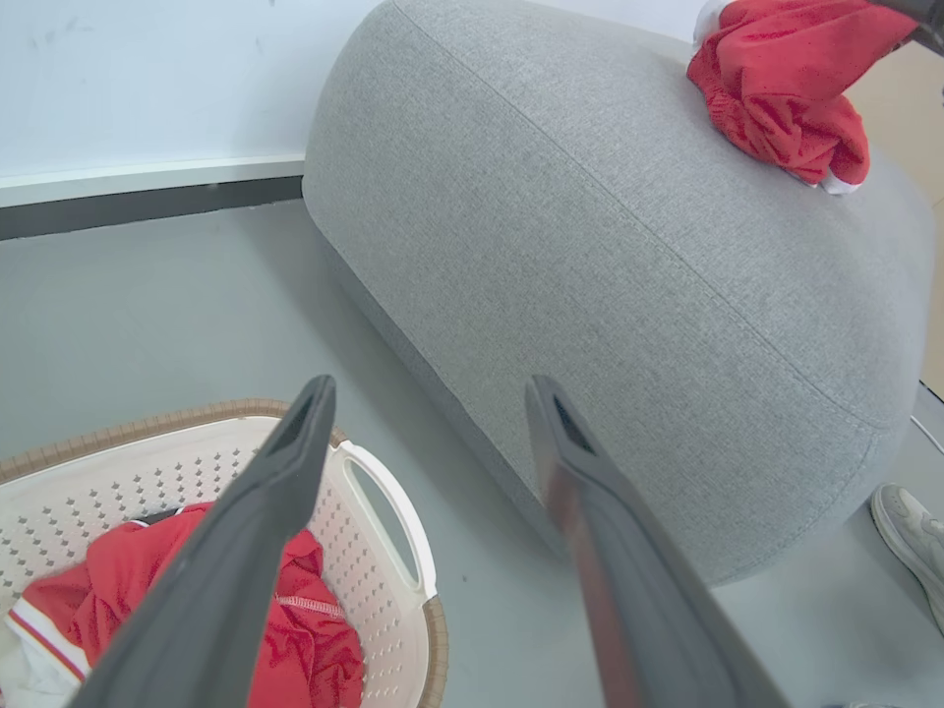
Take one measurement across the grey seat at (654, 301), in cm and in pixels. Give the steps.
True span ~ 51.3 cm
Edge pixels: (313, 217), (918, 366)
Span in the image = sqrt((918 - 313)**2 + (366 - 217)**2) = 623 px
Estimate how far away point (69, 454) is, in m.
0.258
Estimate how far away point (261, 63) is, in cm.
50.1
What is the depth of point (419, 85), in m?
0.366
